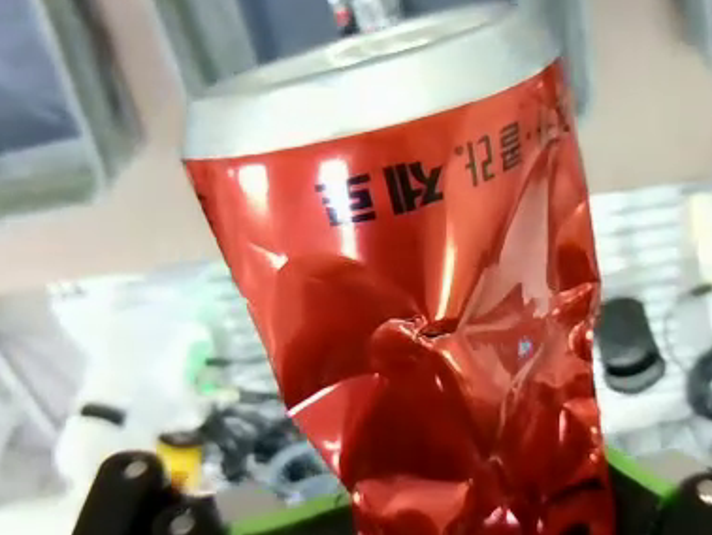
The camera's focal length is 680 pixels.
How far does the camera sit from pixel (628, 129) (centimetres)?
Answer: The distance from the camera to pixel (628, 129) is 54.4 cm.
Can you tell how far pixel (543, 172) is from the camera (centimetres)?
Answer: Pixel (543, 172) lies at roughly 9.0 cm from the camera.
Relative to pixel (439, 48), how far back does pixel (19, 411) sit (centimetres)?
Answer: Relative to pixel (439, 48), pixel (19, 411) is further back by 220.0 cm.
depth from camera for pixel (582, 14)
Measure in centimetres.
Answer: The camera sees pixel (582, 14) at a depth of 41.6 cm.
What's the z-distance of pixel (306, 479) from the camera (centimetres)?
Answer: Measured from the camera, pixel (306, 479) is 106.4 cm away.
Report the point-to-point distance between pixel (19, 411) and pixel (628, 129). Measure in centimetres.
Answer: A straight line from pixel (19, 411) to pixel (628, 129) would be 235.5 cm long.
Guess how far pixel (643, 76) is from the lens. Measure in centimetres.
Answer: The range from the camera to pixel (643, 76) is 51.4 cm.
